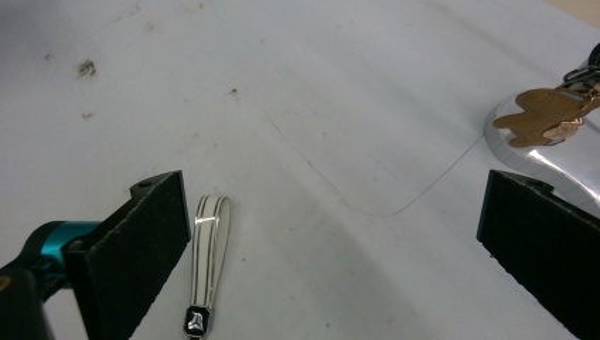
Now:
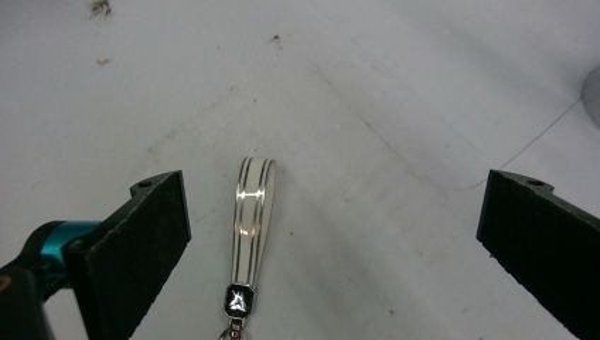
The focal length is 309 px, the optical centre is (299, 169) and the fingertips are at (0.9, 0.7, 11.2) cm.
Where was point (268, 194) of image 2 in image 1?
[222, 224]
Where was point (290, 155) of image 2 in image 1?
[244, 191]
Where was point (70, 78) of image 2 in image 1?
[58, 131]
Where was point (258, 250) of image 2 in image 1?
[213, 273]
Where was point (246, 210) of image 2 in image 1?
[203, 234]
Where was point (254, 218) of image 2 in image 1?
[209, 242]
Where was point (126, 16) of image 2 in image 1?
[108, 75]
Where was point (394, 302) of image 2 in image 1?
[329, 316]
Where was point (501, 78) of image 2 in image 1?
[419, 119]
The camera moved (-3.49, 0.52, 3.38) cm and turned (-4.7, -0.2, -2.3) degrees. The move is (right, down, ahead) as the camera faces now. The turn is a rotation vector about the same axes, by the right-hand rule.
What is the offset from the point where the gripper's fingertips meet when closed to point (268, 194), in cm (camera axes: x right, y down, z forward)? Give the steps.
In image 1: (222, 224)
Lens distortion: small
With the camera's turn undone = (222, 224) rotated by (4.7, 0.2, 2.3) degrees = (222, 195)
Parallax in x = 222 - 268 = -46 px
Pixels from centre = 222 - 299 = -77 px
Depth = (focal length * move right - pixels from centre * move ahead) / parallax = (309 * (-3.49) - (-77) * 3.38) / (-46) = (-1078.41 - (-260.26)) / (-46) = -818.15 / (-46) = 17.8 cm
Right of the camera = (x - centre x) * depth / focal length = (268 - 299) * 17.8 / 309 = -1.8 cm
Down from the camera = (y - centre y) * depth / focal length = (194 - 169) * 17.8 / 309 = 1.4 cm
Offset = (right, down, depth) - fingertips = (-1.8, 1.4, 17.8) - (0.9, 0.7, 11.2) = (-2.7, 0.7, 6.6) cm
Would closing now pinch that exact spot? no
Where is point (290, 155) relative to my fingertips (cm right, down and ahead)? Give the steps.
In image 1: (244, 191)
Lens distortion: small
With the camera's turn undone = (244, 191) rotated by (4.7, 0.2, 2.3) degrees = (245, 163)
Parallax in x = 245 - 290 = -45 px
Pixels from centre = 245 - 299 = -54 px
Depth = (focal length * move right - pixels from centre * move ahead) / parallax = (309 * (-3.49) - (-54) * 3.38) / (-45) = (-1078.41 - (-182.52)) / (-45) = -895.89 / (-45) = 19.9 cm
Right of the camera = (x - centre x) * depth / focal length = (290 - 299) * 19.9 / 309 = -0.6 cm
Down from the camera = (y - centre y) * depth / focal length = (155 - 169) * 19.9 / 309 = -0.9 cm
Offset = (right, down, depth) - fingertips = (-0.6, -0.9, 19.9) - (0.9, 0.7, 11.2) = (-1.5, -1.6, 8.7) cm
Would closing now pinch that exact spot? no
